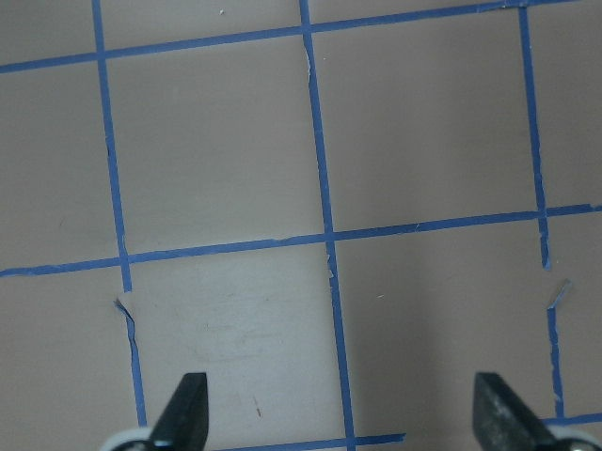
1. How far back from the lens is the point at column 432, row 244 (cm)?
49.7cm
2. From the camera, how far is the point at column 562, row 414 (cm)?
49.9cm
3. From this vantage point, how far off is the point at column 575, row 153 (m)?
0.490m
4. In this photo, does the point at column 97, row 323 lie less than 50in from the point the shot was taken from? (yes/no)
yes
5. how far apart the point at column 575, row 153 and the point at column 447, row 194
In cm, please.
15.0cm
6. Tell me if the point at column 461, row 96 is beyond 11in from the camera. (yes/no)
yes
